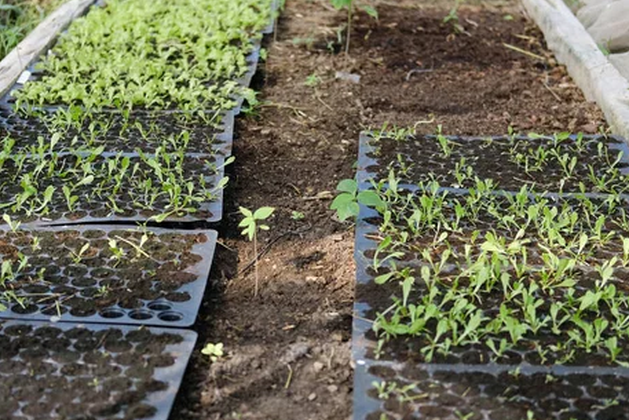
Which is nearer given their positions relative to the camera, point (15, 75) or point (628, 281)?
point (628, 281)

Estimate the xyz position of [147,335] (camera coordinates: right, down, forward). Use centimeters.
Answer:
(-43, 33, 211)

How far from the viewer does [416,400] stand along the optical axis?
1891 mm

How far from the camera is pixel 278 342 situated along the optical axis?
7.19ft

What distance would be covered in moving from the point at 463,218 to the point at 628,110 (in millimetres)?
1131

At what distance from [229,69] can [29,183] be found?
1.36 meters

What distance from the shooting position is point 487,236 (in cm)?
245

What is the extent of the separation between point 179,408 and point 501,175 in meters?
1.60

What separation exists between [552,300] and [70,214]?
1533 millimetres

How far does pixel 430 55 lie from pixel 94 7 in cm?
199

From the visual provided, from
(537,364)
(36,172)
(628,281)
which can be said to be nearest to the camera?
(537,364)

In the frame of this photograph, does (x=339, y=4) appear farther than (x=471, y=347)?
Yes

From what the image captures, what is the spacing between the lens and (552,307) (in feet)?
7.06

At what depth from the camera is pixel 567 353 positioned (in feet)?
6.75

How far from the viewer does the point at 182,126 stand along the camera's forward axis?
3350 mm

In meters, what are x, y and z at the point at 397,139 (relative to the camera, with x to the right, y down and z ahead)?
(0.33, -0.28, 3.29)

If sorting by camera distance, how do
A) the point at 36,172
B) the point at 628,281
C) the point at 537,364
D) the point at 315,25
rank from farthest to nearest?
the point at 315,25
the point at 36,172
the point at 628,281
the point at 537,364

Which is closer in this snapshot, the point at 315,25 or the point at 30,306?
the point at 30,306

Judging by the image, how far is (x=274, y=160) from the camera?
3.26m

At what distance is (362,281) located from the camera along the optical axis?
2.35m

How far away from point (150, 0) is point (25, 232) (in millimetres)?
2611

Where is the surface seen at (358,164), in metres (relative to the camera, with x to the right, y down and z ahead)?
(0.16, -0.17, 3.07)

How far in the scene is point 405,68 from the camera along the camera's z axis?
422cm
